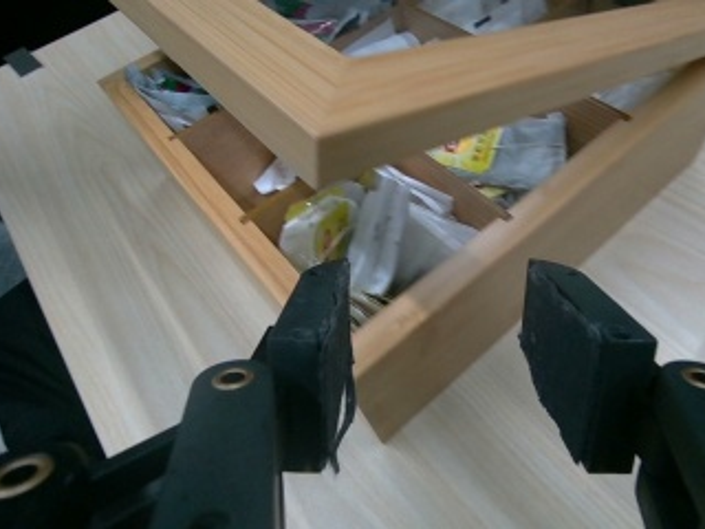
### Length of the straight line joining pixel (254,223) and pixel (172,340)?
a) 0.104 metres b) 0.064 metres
a

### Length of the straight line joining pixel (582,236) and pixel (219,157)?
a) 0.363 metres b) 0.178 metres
b

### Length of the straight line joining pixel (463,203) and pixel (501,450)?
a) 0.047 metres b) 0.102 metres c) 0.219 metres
b

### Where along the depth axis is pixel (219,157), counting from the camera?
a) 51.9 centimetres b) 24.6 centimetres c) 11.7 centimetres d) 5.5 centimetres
b

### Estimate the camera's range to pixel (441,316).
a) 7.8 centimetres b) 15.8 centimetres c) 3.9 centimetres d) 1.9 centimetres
b

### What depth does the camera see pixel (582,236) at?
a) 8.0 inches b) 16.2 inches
a

